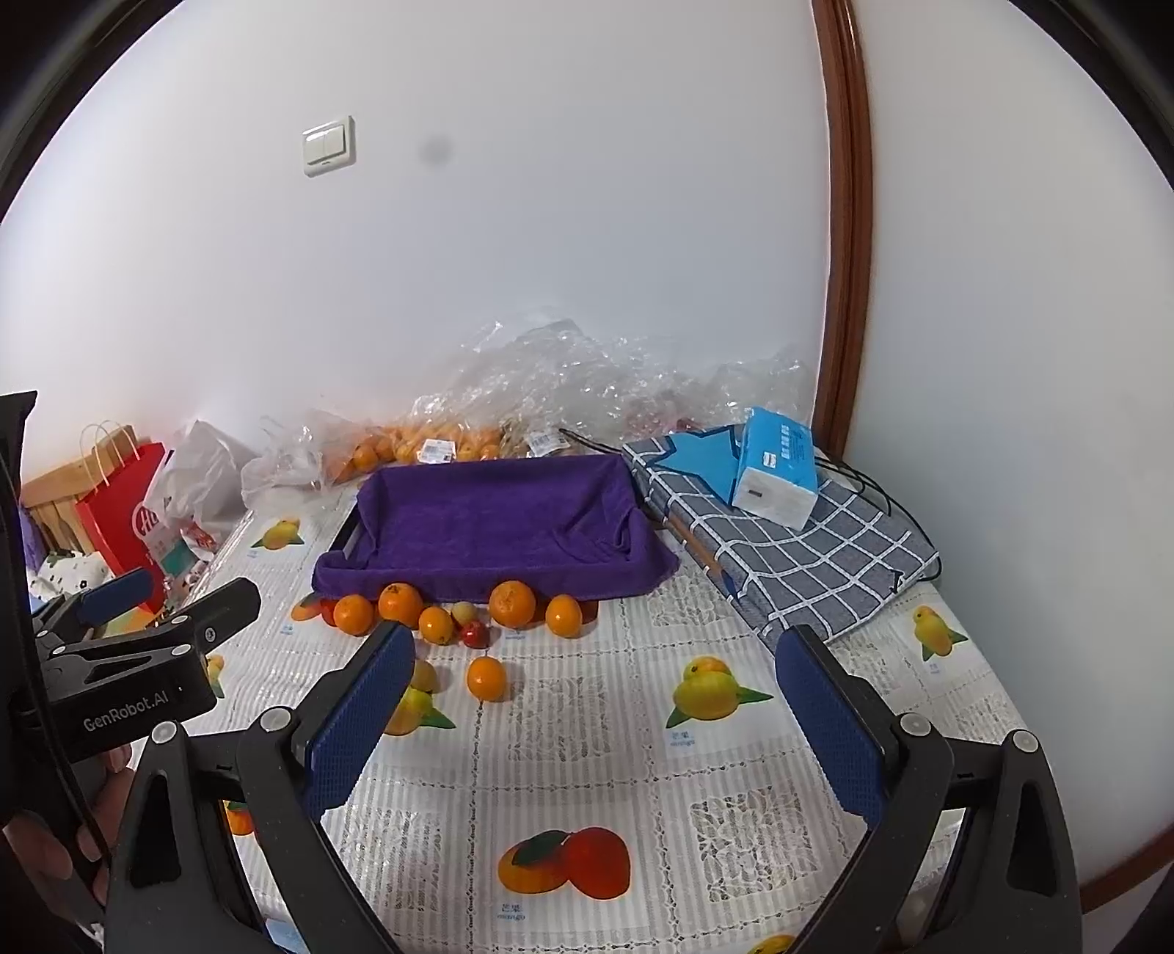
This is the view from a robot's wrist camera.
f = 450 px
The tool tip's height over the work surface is 20.6 centimetres.
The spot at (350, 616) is 2.1 centimetres above the work surface.
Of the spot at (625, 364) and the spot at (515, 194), the spot at (515, 194) is higher.
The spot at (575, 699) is 0.0 centimetres above the work surface.
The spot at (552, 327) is 16.3 centimetres above the work surface.
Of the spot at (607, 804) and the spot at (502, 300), the spot at (502, 300) is higher.
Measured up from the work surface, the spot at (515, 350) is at 13.4 centimetres.
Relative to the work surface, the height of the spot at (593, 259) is 26.5 centimetres.
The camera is 30.9 centimetres above the work surface.
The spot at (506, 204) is 35.9 centimetres above the work surface.
